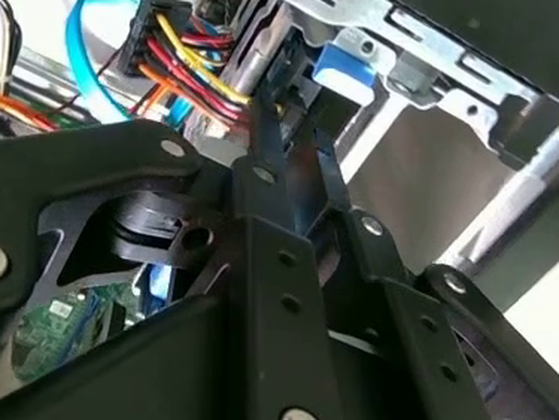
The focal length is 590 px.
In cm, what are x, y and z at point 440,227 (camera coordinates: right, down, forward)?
(5.5, 0.6, 20.6)

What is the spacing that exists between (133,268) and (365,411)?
0.052 meters

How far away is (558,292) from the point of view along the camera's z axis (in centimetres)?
42.4

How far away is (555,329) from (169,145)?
16.21 inches

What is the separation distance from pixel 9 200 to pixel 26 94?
10.44 inches

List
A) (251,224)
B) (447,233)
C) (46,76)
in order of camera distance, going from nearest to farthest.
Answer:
(251,224), (447,233), (46,76)

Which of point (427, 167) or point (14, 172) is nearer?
point (14, 172)

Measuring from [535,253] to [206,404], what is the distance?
133 mm

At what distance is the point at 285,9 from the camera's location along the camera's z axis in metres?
0.169

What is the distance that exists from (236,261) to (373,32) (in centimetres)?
8.8

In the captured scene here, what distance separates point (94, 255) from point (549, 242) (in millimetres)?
129

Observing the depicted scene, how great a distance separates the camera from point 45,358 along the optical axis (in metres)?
0.411

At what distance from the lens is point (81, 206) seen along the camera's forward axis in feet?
0.297

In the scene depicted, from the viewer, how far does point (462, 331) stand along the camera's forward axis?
0.374 feet

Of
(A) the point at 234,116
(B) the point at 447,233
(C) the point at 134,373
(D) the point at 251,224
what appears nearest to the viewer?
(C) the point at 134,373

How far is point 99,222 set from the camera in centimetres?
10.6

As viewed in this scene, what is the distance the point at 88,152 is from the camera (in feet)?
0.314

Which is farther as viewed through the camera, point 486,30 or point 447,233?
point 447,233

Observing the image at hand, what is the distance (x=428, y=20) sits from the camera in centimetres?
13.9

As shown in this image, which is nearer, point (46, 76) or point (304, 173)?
point (304, 173)

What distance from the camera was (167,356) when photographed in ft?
0.246

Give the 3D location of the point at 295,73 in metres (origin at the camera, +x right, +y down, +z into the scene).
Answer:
(0.004, -0.038, 0.165)

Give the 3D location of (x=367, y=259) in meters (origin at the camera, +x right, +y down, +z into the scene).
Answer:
(0.016, 0.009, 0.114)
